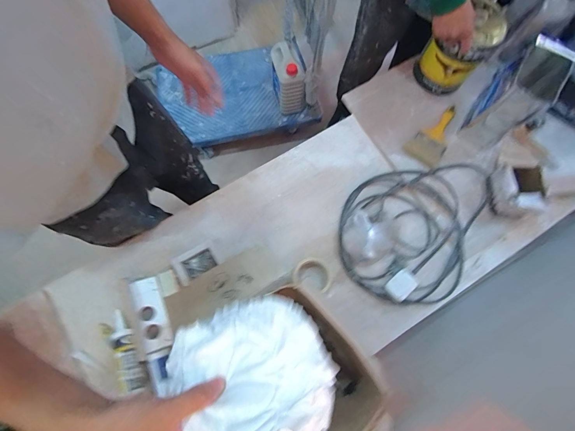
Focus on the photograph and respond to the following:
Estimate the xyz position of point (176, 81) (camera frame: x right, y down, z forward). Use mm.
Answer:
(-508, -615, 1407)

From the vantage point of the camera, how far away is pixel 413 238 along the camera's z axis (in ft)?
2.830

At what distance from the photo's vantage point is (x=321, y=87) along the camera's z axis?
146.8 cm

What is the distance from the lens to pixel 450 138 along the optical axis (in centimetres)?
94.1

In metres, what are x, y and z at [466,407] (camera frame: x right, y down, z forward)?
(0.664, 0.713, 1.140)

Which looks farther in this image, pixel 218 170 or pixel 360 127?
pixel 218 170

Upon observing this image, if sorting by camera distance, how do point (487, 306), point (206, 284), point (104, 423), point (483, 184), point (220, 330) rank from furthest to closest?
point (487, 306) → point (483, 184) → point (206, 284) → point (220, 330) → point (104, 423)

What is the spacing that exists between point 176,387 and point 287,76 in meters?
1.100

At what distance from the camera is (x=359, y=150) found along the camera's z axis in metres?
0.937

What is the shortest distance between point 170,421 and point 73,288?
0.716 metres

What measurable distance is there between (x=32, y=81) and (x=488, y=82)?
45.06 inches

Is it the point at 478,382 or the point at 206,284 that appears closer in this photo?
the point at 206,284

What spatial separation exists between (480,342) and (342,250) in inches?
33.36

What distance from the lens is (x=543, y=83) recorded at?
2.595 feet

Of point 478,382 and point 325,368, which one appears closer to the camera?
point 325,368

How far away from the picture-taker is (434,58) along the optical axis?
871 mm

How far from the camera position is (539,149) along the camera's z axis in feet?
2.939

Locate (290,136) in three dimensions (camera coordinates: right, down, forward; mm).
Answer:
(15, -369, 1440)

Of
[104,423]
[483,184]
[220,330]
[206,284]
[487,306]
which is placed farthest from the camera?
[487,306]

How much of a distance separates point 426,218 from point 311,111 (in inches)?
27.73

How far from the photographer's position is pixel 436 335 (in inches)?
52.63

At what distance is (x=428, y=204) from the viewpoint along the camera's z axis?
2.876ft

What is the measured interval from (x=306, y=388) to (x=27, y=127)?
13.94 inches
